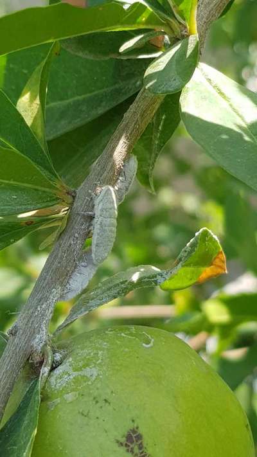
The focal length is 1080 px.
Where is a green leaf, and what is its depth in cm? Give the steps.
Location: (150, 276)
Edges: (58, 328), (221, 250)
Apparent size = √((221 − 58)² + (328 − 250)²) = 181 px
Physical size ≈ 3.3 cm
Depth = focal length × physical size ÷ apparent size = 1080 × 3.3 ÷ 181 = 19.7 cm
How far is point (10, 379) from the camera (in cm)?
18.4
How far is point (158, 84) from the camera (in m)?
0.191
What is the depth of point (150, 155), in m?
0.235
